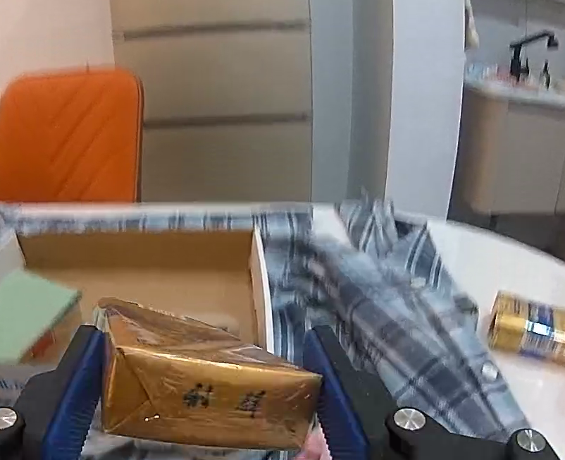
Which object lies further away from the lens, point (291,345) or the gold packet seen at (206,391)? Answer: point (291,345)
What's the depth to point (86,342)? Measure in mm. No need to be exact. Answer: 97
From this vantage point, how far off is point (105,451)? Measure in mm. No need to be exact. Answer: 202
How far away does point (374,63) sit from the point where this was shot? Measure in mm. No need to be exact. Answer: 1315
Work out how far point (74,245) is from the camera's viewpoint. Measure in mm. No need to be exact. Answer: 374
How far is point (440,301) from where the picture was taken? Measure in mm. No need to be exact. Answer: 320
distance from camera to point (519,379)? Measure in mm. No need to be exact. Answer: 273
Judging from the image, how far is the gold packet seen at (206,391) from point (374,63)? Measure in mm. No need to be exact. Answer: 1387
